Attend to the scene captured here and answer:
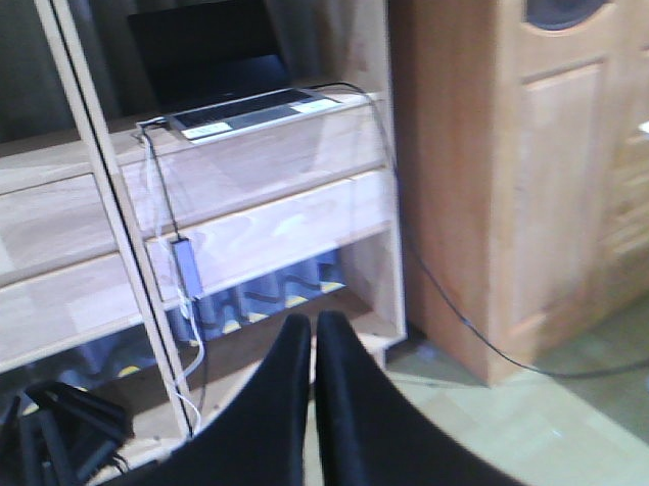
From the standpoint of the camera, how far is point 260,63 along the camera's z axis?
1.117m

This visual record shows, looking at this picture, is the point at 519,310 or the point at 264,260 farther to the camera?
the point at 519,310

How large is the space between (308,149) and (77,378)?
864mm

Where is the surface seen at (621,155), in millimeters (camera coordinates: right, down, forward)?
(732, -217, 1271)

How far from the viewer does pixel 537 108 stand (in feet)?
3.453

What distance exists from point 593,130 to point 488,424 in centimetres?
73.2

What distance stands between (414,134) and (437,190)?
0.149m

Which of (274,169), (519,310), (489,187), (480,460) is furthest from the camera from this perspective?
(519,310)

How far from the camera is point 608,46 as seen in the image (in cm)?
109.5

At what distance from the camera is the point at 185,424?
1147mm

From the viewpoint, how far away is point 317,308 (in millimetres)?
1525

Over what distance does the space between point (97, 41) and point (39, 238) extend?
1.593 ft

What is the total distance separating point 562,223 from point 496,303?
10.03 inches

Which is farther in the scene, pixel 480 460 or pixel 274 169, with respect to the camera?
pixel 274 169

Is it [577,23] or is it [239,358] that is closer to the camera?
[577,23]

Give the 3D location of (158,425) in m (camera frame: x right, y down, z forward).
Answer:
(-0.383, 0.422, 1.191)

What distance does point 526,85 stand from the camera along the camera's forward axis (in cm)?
101.4

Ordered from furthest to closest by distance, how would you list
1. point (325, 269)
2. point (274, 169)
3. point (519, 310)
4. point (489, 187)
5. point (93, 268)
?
point (325, 269) → point (519, 310) → point (489, 187) → point (274, 169) → point (93, 268)

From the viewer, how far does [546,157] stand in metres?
1.127

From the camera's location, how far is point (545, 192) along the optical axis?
1.171m

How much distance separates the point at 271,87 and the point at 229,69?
99 mm

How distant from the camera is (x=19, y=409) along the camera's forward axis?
1.078 metres

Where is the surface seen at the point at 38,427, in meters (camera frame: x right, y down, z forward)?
(-0.580, 0.374, 1.040)
